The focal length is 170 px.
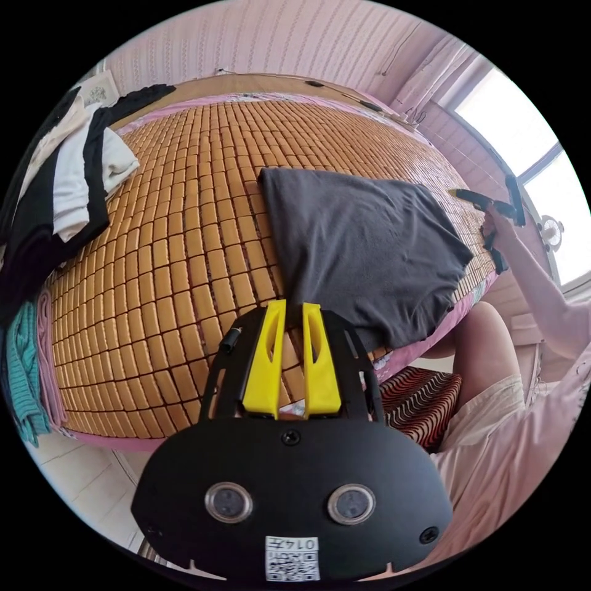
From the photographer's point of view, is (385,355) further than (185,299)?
Yes

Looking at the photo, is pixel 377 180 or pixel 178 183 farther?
pixel 377 180

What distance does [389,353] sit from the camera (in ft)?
0.829

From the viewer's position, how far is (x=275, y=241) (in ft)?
0.780

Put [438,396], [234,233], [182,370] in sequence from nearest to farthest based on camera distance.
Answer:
[182,370], [234,233], [438,396]

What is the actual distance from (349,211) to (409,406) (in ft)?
1.477

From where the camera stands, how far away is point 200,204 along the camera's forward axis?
23.1 cm

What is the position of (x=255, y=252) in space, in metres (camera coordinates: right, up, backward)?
(-0.060, 0.066, -0.233)

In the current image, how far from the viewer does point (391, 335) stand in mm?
249

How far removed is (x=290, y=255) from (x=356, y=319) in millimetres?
130

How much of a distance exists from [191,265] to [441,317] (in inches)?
18.03

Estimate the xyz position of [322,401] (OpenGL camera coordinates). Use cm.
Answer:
(1.0, -4.1, -6.2)

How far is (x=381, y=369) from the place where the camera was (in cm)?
25.4

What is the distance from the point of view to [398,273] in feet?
0.930

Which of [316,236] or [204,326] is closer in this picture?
[204,326]

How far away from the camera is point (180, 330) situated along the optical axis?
189mm

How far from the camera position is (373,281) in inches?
10.41

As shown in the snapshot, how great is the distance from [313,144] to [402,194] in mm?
276

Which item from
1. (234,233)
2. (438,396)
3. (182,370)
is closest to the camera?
(182,370)

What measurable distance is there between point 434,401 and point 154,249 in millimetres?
622

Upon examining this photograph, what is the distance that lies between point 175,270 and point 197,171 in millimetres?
221

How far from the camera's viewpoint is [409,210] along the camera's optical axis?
350 mm

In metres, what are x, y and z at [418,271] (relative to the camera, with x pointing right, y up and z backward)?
(0.246, 0.059, -0.300)
